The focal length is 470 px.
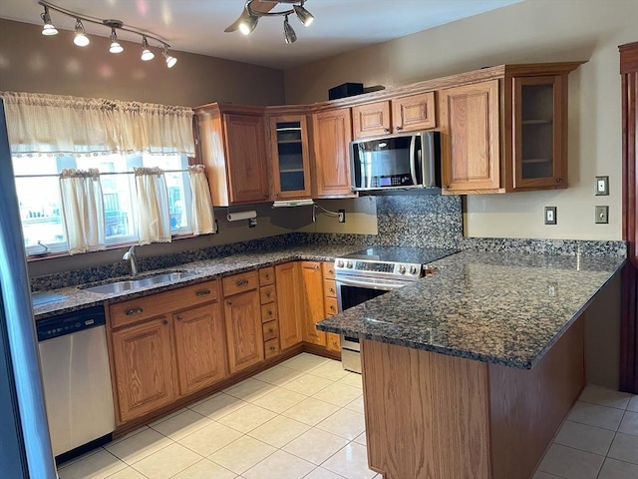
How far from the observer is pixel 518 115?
3.05 m

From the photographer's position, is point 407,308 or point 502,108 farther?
point 502,108

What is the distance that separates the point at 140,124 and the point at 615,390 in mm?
3843

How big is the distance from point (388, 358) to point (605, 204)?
1.97 metres

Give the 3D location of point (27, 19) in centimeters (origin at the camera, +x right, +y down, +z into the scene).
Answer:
(-183, -138, 293)

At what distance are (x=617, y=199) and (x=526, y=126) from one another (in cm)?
73

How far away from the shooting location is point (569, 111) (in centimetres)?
308

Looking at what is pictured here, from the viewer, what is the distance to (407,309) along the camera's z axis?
216 centimetres

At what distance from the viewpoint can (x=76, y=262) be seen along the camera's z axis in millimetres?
3258

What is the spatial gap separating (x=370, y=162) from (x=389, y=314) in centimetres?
182

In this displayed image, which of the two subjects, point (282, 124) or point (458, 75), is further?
point (282, 124)

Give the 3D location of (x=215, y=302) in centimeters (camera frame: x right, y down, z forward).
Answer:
(-76, 47, 345)

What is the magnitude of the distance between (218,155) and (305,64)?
4.65ft

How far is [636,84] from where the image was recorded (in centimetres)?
282

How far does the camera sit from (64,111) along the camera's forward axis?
10.2 feet

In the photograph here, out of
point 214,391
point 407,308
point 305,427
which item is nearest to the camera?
point 407,308

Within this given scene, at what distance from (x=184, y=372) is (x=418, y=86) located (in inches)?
104

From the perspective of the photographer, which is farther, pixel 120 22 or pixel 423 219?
pixel 423 219

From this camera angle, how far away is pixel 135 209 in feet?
11.7

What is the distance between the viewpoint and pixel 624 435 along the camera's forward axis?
2.60m

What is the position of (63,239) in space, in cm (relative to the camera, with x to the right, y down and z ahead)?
(-176, 0, 321)

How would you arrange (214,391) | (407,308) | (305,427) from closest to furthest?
(407,308), (305,427), (214,391)

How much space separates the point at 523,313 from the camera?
2002mm
